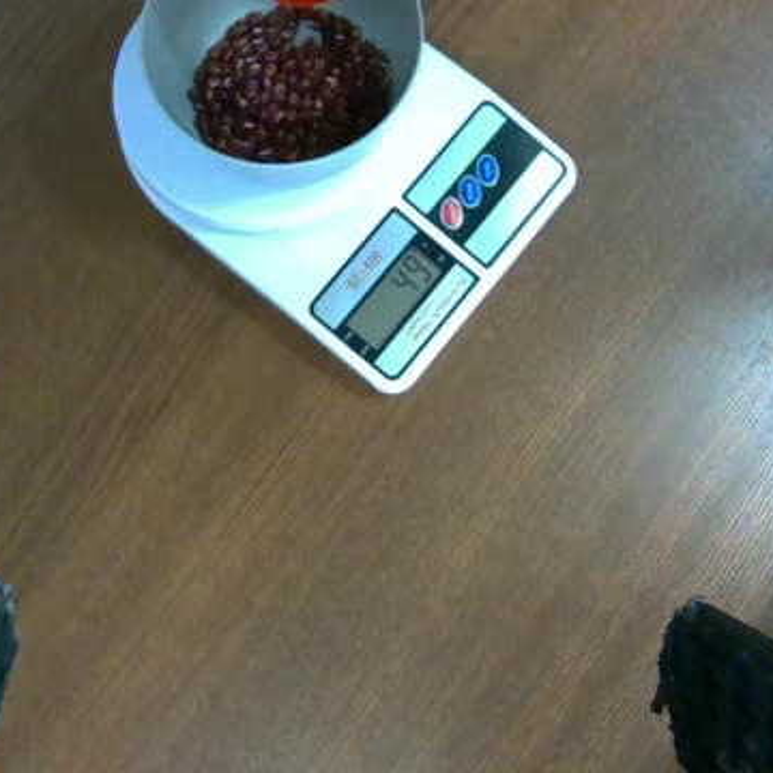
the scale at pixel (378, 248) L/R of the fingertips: Right.
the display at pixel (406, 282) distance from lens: 342 mm.
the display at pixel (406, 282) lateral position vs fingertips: 28 mm to the right.
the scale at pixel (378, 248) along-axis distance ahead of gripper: 267 mm.
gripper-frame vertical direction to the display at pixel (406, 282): Down.
